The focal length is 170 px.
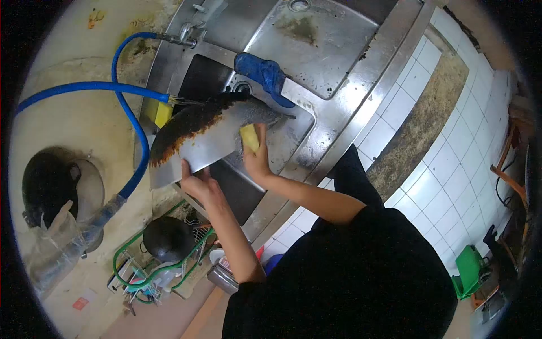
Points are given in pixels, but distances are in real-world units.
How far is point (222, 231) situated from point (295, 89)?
0.391 metres

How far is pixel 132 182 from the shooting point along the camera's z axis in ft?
0.723

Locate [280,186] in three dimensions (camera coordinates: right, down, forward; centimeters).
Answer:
(1.3, 2.3, 36.6)

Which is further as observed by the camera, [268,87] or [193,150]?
[268,87]

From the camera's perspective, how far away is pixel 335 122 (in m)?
0.424

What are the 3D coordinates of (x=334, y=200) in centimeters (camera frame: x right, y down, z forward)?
(12.4, 5.0, 34.0)

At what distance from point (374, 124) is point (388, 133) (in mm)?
141

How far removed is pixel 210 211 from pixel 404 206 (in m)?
1.494

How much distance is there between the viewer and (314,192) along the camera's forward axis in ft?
1.161

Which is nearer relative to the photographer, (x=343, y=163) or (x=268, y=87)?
(x=268, y=87)

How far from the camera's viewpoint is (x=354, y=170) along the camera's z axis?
22.17 inches

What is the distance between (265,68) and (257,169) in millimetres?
285

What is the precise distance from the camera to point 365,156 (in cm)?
116.4

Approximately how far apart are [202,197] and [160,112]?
49.6 cm

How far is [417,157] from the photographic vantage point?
1000 millimetres

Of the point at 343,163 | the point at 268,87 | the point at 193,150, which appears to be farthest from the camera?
the point at 343,163

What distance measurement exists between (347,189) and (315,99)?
12.75 inches

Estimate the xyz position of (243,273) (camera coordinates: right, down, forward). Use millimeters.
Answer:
(-69, 223, 349)

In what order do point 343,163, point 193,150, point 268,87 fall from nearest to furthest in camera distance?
point 193,150
point 268,87
point 343,163

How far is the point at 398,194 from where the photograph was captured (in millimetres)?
1162

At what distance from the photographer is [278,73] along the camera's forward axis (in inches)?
16.26

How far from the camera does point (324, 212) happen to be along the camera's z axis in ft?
1.109
